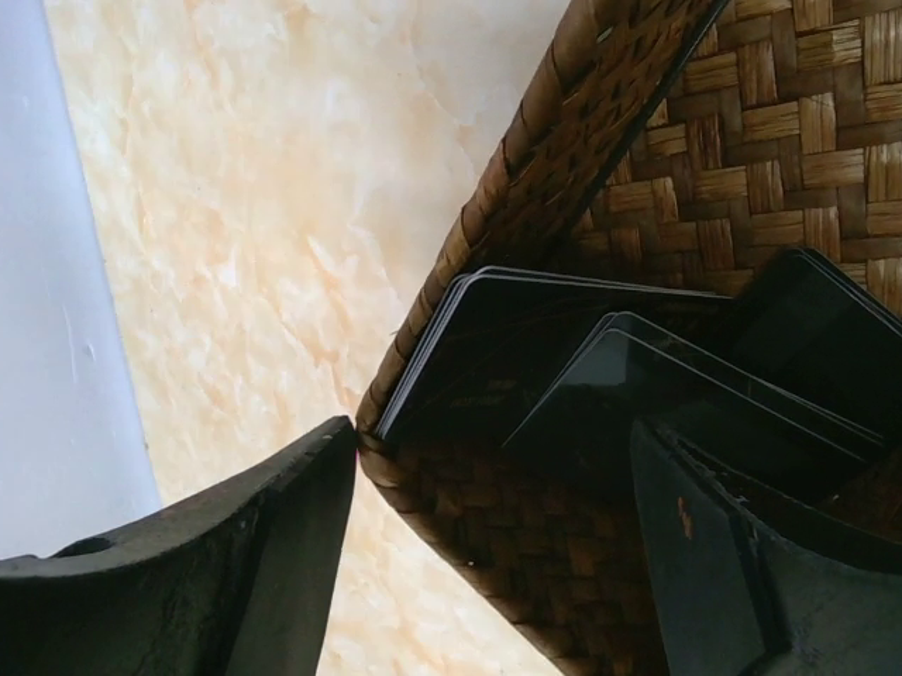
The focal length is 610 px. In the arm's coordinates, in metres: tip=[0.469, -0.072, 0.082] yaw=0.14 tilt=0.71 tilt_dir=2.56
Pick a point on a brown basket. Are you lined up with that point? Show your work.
Brown basket: at (877, 130)
Where the gripper would land, going straight down: (516, 408)
Gap right in the picture ≈ 0.064 m
Gap up in the picture ≈ 0.069 m
Picture right, in the arm's axes = (cos(yaw), sin(yaw)) = (cos(0.14), sin(0.14)) = (0.990, 0.140)
Picture up, in the arm's axes = (-sin(yaw), cos(yaw)) = (-0.140, 0.990)
Move = gap right · picture right + gap up · picture up = 0.064 · (0.990, 0.140) + 0.069 · (-0.140, 0.990) = (0.054, 0.077) m
New position = tip + move = (0.469, -0.072) + (0.054, 0.077) = (0.523, 0.005) m
Distance to move = √(0.054² + 0.077²) = 0.094 m
Lined up (within 0.02 m)? 0.094 ≥ 0.02, so no
